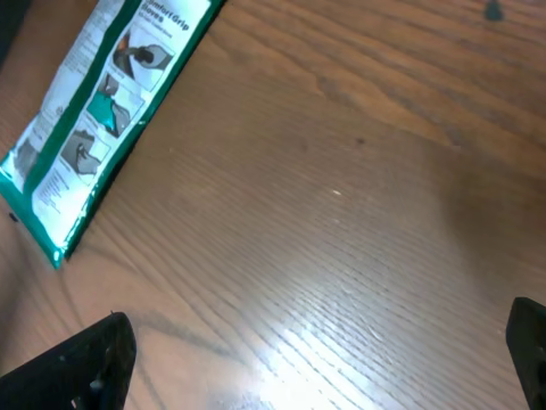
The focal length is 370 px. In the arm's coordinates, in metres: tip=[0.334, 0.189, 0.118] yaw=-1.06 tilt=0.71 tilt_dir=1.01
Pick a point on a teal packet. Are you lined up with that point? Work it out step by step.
Teal packet: pixel (141, 34)
Spot straight below the gripper: (397, 303)
Gap right in the image: about -0.195 m
Gap up in the image: about 0.204 m
Image right, in the arm's axes = (cos(yaw), sin(yaw)) = (cos(-1.06), sin(-1.06)) = (0.489, -0.872)
Image up, in the arm's axes = (-sin(yaw), cos(yaw)) = (0.872, 0.489)
Move = gap right * image right + gap up * image up = -0.195 * (0.489, -0.872) + 0.204 * (0.872, 0.489) = (0.083, 0.270) m
New position = tip + move = (0.334, 0.189) + (0.083, 0.270) = (0.417, 0.459) m
Length of the move = sqrt(0.083^2 + 0.270^2) = 0.282 m
Lined up (within 0.02 m)? 0.282 >= 0.02, so no
